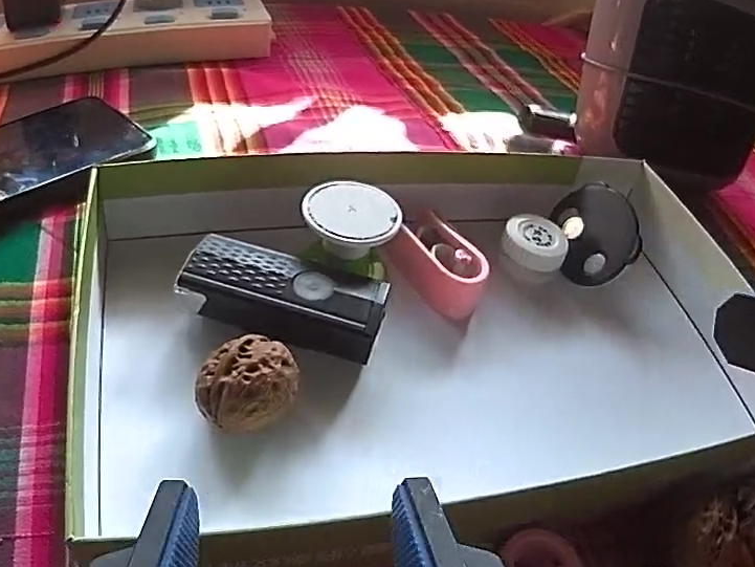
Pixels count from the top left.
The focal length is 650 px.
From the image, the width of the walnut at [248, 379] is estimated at 0.028 meters.
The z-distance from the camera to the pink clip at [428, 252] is 0.226 meters.
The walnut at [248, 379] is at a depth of 0.174 meters.
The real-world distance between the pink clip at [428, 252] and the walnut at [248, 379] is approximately 0.090 meters.
